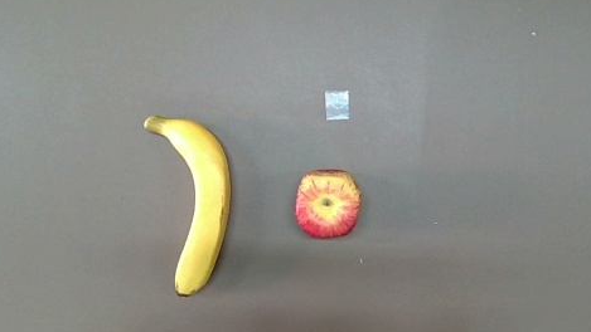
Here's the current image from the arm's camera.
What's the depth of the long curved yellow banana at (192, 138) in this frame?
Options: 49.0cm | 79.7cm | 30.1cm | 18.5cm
49.0cm
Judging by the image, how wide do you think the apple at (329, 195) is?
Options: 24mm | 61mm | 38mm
61mm
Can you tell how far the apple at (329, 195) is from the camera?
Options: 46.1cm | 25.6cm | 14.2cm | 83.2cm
46.1cm
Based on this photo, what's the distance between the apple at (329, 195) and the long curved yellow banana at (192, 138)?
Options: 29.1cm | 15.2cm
15.2cm
